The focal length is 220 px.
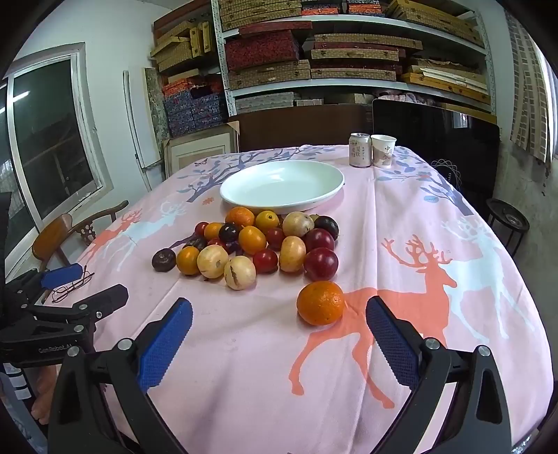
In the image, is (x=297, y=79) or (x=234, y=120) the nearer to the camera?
(x=297, y=79)

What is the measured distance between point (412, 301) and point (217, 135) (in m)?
1.44

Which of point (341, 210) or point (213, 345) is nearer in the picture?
point (213, 345)

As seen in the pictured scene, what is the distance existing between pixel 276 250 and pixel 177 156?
1.48 meters

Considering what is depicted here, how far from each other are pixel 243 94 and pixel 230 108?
134mm

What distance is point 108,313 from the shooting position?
11.0 centimetres

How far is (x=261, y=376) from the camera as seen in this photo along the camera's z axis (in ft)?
0.51

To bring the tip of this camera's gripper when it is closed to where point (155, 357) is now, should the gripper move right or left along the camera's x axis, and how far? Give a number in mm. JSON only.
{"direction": "left", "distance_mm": 50}

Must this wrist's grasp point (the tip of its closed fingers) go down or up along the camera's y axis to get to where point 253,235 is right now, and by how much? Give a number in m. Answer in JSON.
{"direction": "up", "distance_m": 0.040}

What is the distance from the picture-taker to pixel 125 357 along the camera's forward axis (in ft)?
0.18

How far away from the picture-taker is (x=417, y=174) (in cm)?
43.6

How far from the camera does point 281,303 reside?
22.4 centimetres

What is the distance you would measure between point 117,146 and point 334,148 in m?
1.37

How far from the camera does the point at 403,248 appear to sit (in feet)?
0.86

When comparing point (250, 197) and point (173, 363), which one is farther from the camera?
point (250, 197)

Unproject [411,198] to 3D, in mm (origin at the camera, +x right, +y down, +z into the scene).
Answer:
(251, -77, 352)

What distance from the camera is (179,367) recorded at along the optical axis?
16.4 cm

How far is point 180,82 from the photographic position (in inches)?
47.78

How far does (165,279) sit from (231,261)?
0.12 m

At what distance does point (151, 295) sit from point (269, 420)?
0.22 metres

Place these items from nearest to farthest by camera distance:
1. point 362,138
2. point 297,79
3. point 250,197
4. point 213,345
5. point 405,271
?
point 213,345
point 405,271
point 250,197
point 362,138
point 297,79

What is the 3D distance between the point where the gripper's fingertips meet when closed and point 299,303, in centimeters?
7.0

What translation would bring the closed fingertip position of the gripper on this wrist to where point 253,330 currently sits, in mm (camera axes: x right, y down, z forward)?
(-28, 55, 69)

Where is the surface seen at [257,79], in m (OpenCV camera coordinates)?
(-0.139, -0.986, 1.063)

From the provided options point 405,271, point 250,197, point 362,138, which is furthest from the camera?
point 362,138

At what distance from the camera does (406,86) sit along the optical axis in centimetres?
89.2

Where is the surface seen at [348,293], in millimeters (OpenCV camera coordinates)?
(74, 59, 220)
